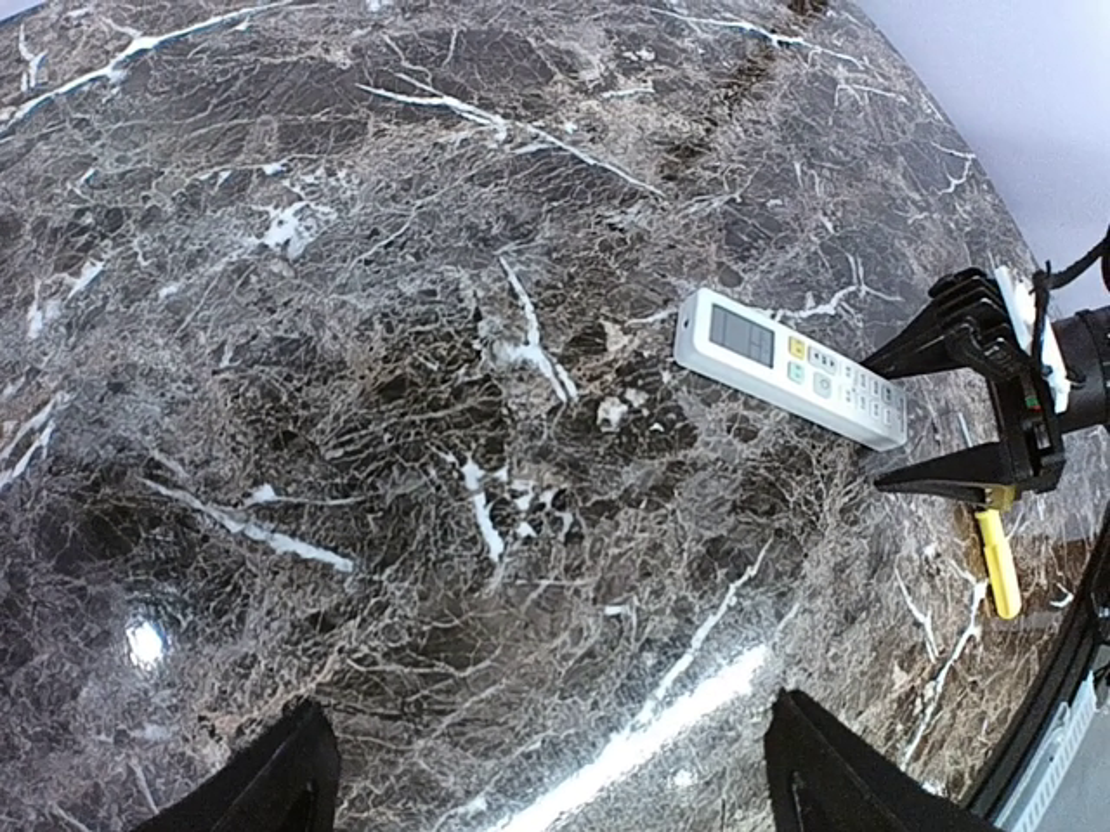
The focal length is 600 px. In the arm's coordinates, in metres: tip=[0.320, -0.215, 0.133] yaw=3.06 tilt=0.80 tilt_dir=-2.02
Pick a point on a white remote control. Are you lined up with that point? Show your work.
White remote control: pixel (725, 342)
Going straight down, the gripper lands at: (437, 668)
Gap right in the picture: about 0.123 m
Gap up in the picture: about 0.137 m
Picture right, in the arm's axes = (cos(yaw), sin(yaw)) = (cos(3.06), sin(3.06)) = (-0.997, 0.082)
Picture up, in the arm's axes = (-sin(yaw), cos(yaw)) = (-0.082, -0.997)
Move = gap right * picture right + gap up * picture up = 0.123 * (-0.997, 0.082) + 0.137 * (-0.082, -0.997) = (-0.134, -0.127) m
Target = tip + move = (0.320, -0.215) + (-0.134, -0.127) = (0.186, -0.342) m
Distance to move = sqrt((-0.134)^2 + (-0.127)^2) = 0.185 m
Lined up (within 0.02 m)? 0.185 >= 0.02, so no
